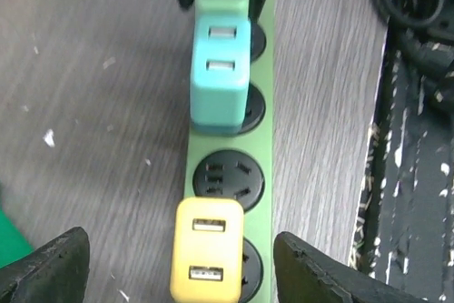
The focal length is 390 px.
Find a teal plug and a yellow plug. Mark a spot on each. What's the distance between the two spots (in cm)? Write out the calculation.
Teal plug: at (220, 76), depth: about 16.9 cm
Yellow plug: at (207, 261), depth: about 15.0 cm
Difference in the image plane: about 7.6 cm
Depth difference = 16.9 - 15.0 = 1.9 cm
Distance = sqrt(difference in the image plane^2 + depth difference^2) = sqrt(7.6^2 + 1.9^2) = 7.8 cm
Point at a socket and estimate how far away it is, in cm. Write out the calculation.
Pixel: (228, 176)
Opposite edges: (196, 166), (264, 188)
Size in the image = sqrt((264 - 196)^2 + (188 - 166)^2) = 71 px
Actual size: about 3.6 cm
Depth = focal length * actual size / size in the image = 390 * 3.6 / 71 = 19.8 cm
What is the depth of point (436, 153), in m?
0.242
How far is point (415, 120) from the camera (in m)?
0.250
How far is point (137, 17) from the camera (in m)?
0.273
